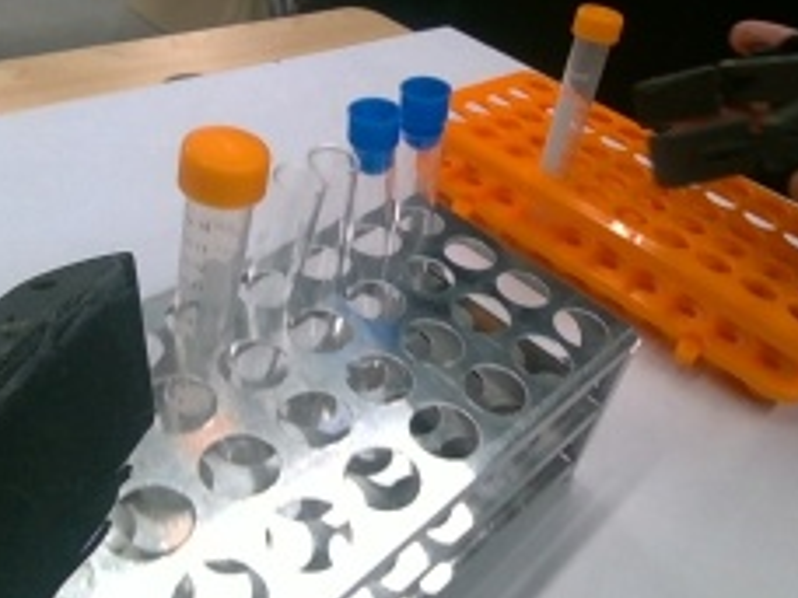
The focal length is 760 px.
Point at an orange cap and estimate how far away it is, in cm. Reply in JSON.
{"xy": [225, 155], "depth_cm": 17.5}
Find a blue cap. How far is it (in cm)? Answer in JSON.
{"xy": [372, 113], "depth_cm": 22.6}
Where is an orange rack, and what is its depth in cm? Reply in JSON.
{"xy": [701, 257], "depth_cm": 35.6}
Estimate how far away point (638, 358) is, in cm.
36.0
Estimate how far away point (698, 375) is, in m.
0.359
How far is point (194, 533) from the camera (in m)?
0.159
